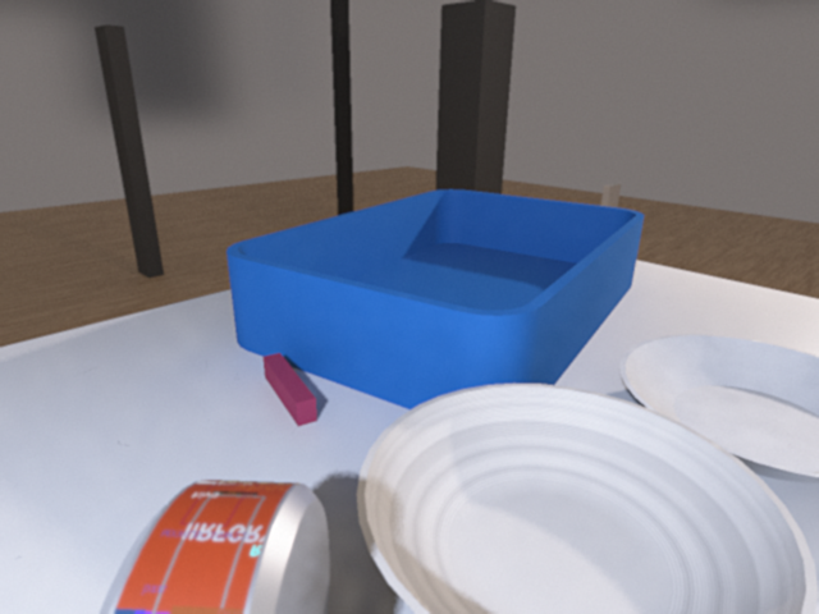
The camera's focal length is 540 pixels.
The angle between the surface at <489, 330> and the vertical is 0 deg.
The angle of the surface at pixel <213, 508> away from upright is 82 deg.
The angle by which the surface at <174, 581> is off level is 15 deg.
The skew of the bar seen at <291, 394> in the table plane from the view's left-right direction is 60 deg.
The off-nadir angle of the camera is 68 deg.
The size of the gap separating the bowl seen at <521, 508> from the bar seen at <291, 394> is 71 millimetres.
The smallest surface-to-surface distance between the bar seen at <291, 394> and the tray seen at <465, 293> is 10 millimetres.
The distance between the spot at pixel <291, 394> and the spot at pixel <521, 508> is 140 millimetres.
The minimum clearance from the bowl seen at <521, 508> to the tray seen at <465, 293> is 10 millimetres.
